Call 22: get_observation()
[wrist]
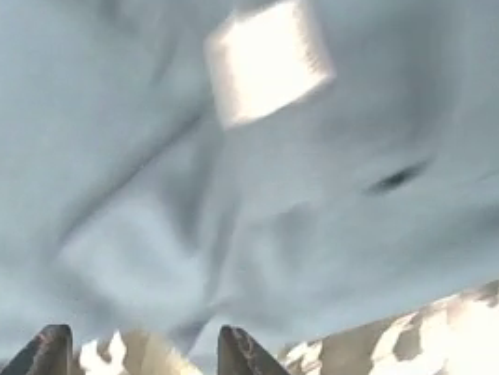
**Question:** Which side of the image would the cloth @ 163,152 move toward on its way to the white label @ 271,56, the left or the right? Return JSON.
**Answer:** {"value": "right"}

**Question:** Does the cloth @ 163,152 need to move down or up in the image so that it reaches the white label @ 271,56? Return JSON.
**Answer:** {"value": "up"}

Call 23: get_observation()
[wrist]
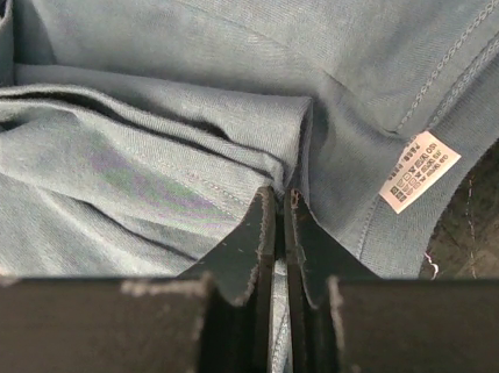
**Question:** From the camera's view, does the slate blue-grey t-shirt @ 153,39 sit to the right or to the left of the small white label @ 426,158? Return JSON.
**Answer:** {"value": "left"}

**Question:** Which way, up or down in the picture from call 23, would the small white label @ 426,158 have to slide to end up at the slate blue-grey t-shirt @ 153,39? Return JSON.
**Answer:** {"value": "up"}

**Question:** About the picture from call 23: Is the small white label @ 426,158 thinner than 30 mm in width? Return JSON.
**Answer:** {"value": true}

